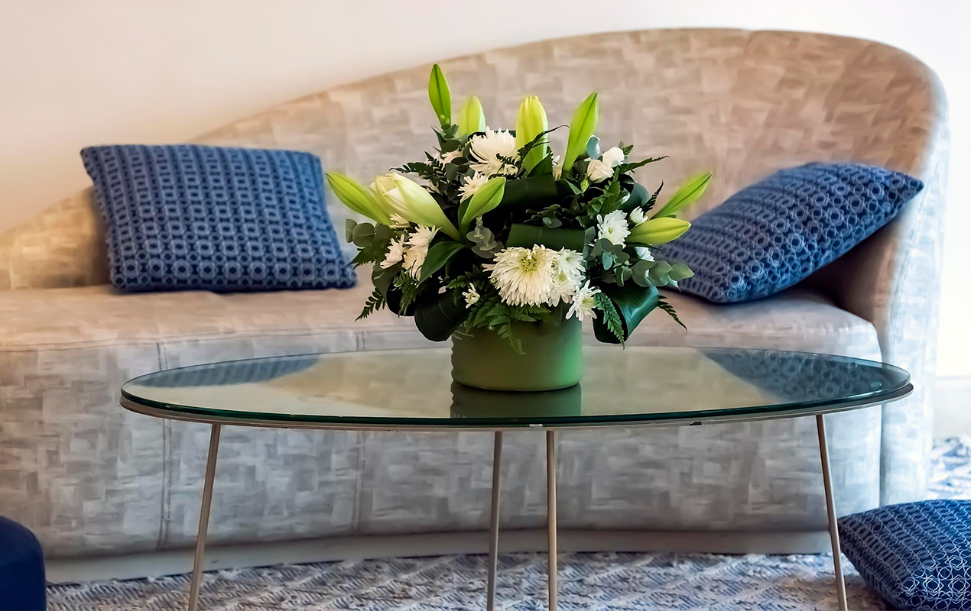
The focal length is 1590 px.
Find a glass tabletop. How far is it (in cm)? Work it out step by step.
Position in the image: (459, 405)
Edges: (121, 392), (908, 381)
Apparent size = sqrt((908 - 121)**2 + (392 - 381)**2) = 787 px
True size ~ 105.7 cm
Distance from the camera = focal length * true size / apparent size = 1590 * 105.7 / 787 = 213.5 cm
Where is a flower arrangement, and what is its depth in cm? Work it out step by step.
Position in the image: (517, 228)
Edges: (348, 222), (686, 231)
Apparent size = sqrt((686 - 348)**2 + (231 - 222)**2) = 338 px
True size ~ 44.3 cm
Distance from the camera = focal length * true size / apparent size = 1590 * 44.3 / 338 = 208.4 cm
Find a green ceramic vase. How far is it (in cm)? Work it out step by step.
Position in the image: (520, 369)
Edges: (452, 363), (581, 353)
Apparent size = sqrt((581 - 452)**2 + (363 - 353)**2) = 129 px
True size ~ 17.3 cm
Distance from the camera = focal length * true size / apparent size = 1590 * 17.3 / 129 = 213.2 cm
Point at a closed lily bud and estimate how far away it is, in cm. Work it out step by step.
Position in the image: (531, 130)
Edges: (530, 95), (532, 168)
Apparent size = sqrt((532 - 530)**2 + (168 - 95)**2) = 73 px
True size ~ 9.6 cm
Distance from the camera = focal length * true size / apparent size = 1590 * 9.6 / 73 = 209.1 cm
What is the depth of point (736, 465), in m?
2.730
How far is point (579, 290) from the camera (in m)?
2.051
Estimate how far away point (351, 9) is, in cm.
361.9
